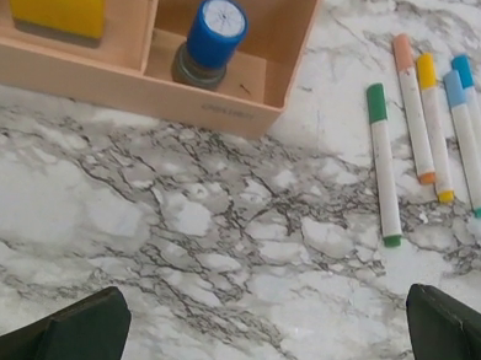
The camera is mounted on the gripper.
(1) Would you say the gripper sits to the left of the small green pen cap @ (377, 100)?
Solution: Yes
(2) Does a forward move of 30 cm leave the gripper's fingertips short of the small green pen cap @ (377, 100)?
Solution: No
